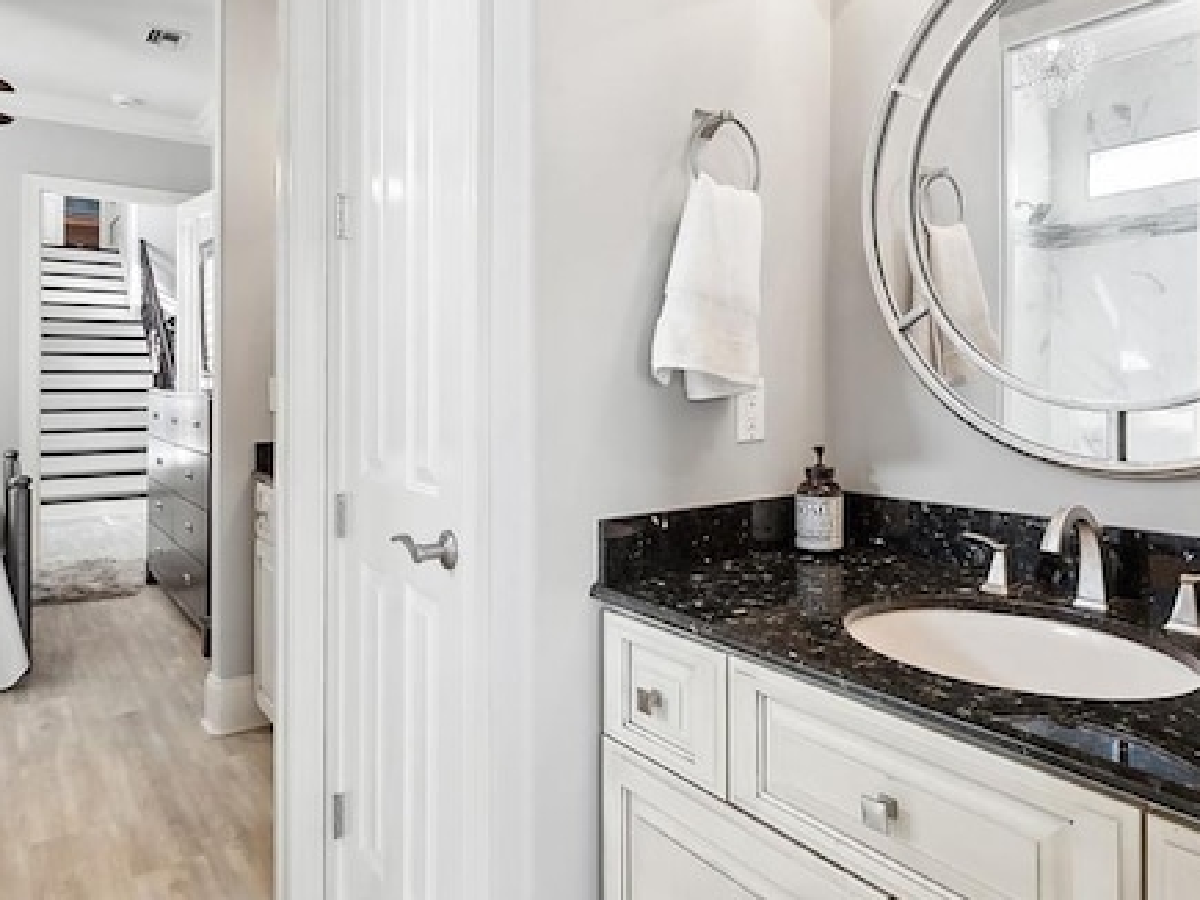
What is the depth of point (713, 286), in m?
1.480
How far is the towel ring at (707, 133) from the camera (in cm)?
156.5
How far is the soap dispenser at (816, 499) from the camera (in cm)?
167.3
